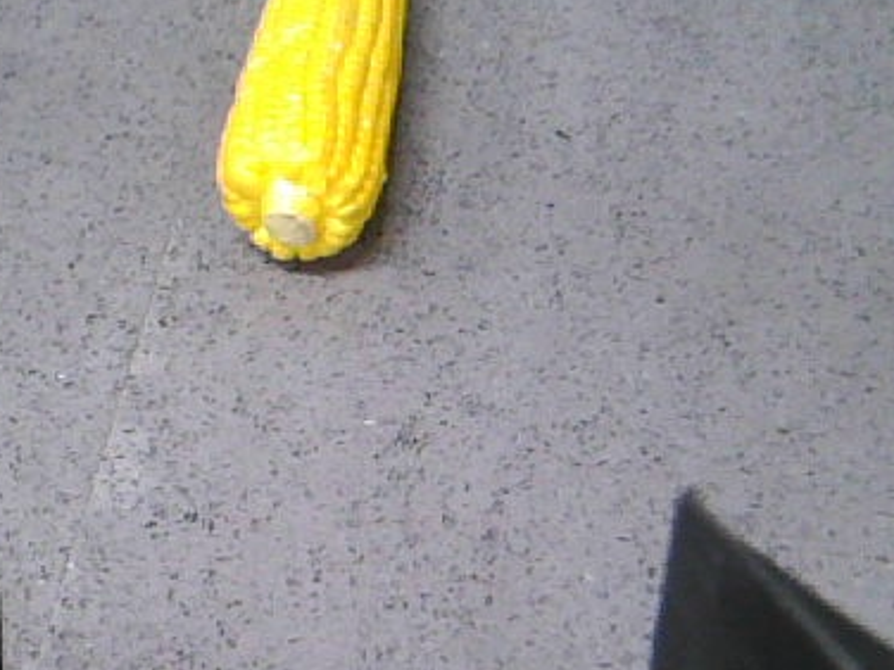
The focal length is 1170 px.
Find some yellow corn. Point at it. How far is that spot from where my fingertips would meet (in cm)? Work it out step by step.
Where the fingertips would meet: at (329, 626), depth ≈ 11.7 cm
Yellow corn: at (303, 148), depth ≈ 33.7 cm
Ahead = object depth − fingertip depth = 33.7 − 11.7 = 22.0 cm
Right of the fingertips ≈ -0.2 cm
Down from the fingertips ≈ -7.7 cm
Total distance = √(ahead² + right² + down²) = √(22.0² + (-0.2)² + (-7.7)²) = 23.3 cm
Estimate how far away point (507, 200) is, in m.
0.384
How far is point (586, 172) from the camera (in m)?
0.390
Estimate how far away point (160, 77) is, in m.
0.423
